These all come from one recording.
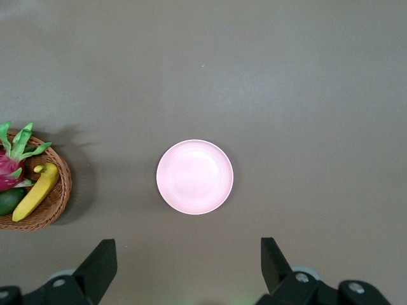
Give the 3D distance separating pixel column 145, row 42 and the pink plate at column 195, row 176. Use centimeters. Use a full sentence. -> Taking depth into account, pixel column 145, row 42 and the pink plate at column 195, row 176 are 36.4 centimetres apart.
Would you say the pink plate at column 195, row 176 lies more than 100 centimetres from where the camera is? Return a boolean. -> False
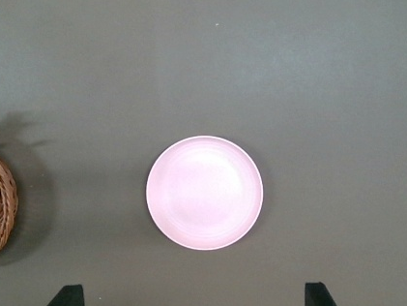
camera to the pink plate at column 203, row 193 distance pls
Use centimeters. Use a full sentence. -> The camera's distance to the pink plate at column 203, row 193 comes out to 65.0 centimetres.
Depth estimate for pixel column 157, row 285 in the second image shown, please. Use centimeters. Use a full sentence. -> Along the camera's viewing axis, pixel column 157, row 285 in the second image shown is 68.5 centimetres out.
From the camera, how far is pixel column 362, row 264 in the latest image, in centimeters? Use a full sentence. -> The z-distance from the camera to pixel column 362, row 264 in the latest image is 66.3 centimetres.
